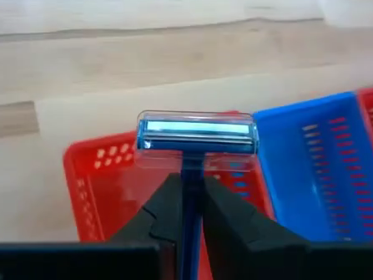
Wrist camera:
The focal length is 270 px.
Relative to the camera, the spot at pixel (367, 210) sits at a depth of 24.0 centimetres.
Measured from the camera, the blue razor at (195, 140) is 8.6 centimetres away.
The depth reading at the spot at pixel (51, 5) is 19.5 centimetres.
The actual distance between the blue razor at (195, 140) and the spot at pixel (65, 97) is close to 13.9 centimetres.
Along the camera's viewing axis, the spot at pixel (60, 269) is 3.5 centimetres out.
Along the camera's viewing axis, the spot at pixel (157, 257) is 3.5 centimetres out.
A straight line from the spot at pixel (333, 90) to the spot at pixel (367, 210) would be 14.2 centimetres long.
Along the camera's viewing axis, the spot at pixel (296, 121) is 25.8 centimetres out.
